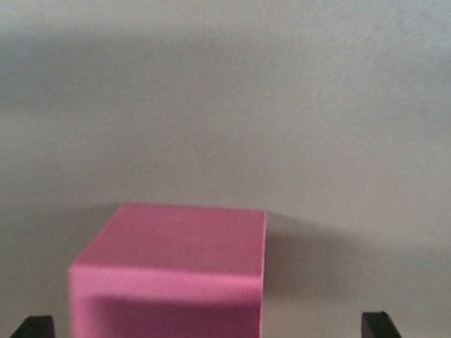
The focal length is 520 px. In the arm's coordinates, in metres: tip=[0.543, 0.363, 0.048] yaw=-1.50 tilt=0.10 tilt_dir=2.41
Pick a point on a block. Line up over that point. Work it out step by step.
Block: pixel (165, 289)
Spot straight below the gripper: (210, 319)
Offset right in the image ≈ -0.012 m
Offset up in the image ≈ 0.013 m
Image right, in the arm's axes = (cos(yaw), sin(yaw)) = (cos(-1.50), sin(-1.50)) = (0.071, -0.997)
Image up, in the arm's axes = (-sin(yaw), cos(yaw)) = (0.997, 0.071)
Move = offset right × image right + offset up × image up = -0.012 × (0.071, -0.997) + 0.013 × (0.997, 0.071) = (0.012, 0.013) m
Goal = tip + move = (0.543, 0.363) + (0.012, 0.013) = (0.555, 0.376) m
Distance to move = √(0.012² + 0.013²) = 0.018 m
Lined up before moving (within 0.02 m)? 0.018 < 0.02, so yes
